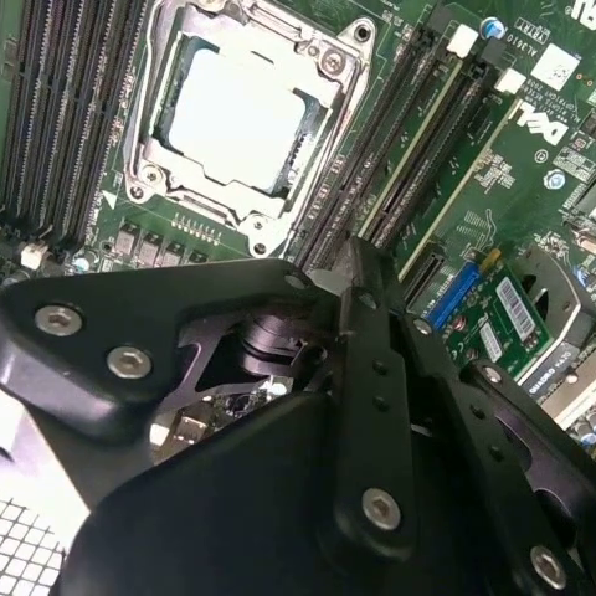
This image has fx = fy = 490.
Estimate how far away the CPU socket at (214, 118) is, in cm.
18.7
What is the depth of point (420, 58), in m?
0.173
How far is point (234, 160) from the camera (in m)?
0.191
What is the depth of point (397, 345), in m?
0.123
